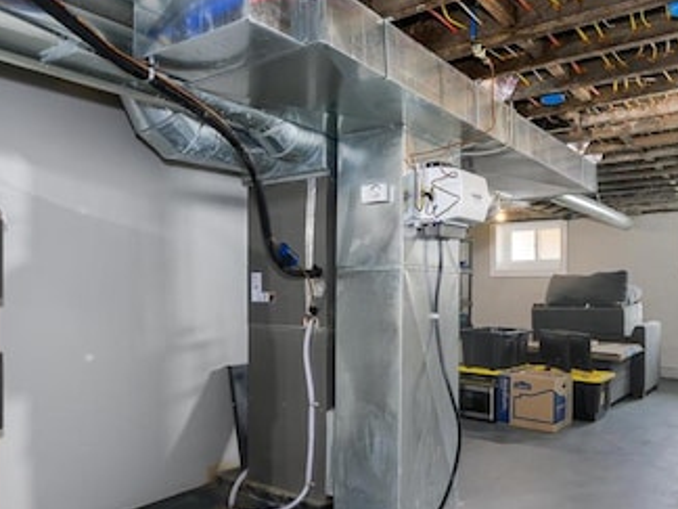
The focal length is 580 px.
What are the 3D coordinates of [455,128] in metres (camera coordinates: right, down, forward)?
(0.57, -0.62, 3.00)

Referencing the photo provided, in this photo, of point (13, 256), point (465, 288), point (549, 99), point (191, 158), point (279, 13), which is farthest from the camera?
point (465, 288)

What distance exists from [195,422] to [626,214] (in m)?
6.93

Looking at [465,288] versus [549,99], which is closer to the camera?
[549,99]

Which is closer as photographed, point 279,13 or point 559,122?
point 279,13

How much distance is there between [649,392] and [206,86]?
20.5 feet

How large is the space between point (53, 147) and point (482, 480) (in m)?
3.05

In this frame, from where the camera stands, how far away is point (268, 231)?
9.89 feet

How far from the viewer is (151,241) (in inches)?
122

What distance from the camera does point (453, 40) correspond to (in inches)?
110

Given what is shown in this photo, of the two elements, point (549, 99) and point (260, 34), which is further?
point (549, 99)

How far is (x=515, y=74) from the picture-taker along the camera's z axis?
3.14 meters

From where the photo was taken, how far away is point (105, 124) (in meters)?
2.89

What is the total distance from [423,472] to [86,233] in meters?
2.05

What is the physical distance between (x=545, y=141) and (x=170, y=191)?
7.94 feet

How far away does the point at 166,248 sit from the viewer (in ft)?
10.4

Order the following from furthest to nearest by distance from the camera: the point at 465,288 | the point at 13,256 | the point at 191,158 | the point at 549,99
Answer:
the point at 465,288, the point at 549,99, the point at 191,158, the point at 13,256

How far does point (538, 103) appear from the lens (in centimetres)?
374

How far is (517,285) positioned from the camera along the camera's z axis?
8.99m

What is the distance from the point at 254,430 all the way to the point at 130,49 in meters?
2.08

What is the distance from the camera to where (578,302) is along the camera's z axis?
22.5 ft

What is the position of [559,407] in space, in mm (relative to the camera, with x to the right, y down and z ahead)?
(1829, 1290, 4953)

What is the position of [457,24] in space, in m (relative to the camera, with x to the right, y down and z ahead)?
(0.52, -1.02, 2.73)
